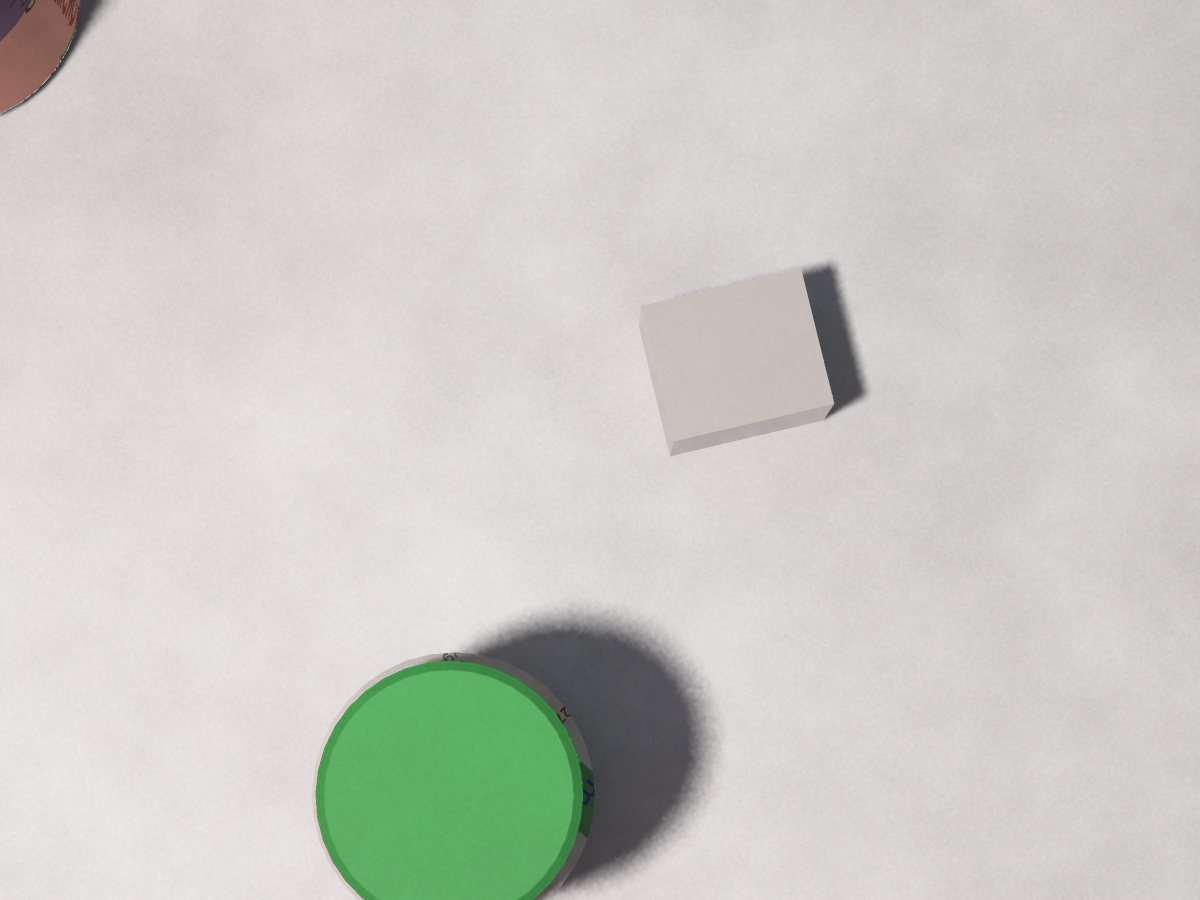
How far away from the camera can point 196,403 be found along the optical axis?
2.417ft

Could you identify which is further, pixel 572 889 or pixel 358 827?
pixel 572 889

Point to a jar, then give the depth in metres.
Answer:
(453, 784), 0.620 metres

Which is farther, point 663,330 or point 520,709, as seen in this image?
point 663,330

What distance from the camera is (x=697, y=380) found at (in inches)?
27.68

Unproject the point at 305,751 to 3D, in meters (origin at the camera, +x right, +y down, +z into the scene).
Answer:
(-0.072, 0.073, 0.728)

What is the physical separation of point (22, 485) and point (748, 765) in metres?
0.19

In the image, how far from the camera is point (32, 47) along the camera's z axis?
714 millimetres

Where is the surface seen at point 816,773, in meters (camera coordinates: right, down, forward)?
(0.053, 0.079, 0.728)

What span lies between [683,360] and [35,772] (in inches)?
7.38

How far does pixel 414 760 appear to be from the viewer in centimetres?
62.0

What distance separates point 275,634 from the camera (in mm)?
731

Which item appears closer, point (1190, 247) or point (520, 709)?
point (520, 709)

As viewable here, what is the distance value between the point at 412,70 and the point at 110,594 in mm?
150

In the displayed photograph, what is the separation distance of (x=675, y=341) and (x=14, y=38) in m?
0.17

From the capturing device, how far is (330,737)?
2.043ft

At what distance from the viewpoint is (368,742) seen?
0.62 m

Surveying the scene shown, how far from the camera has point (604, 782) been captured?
72.7 cm
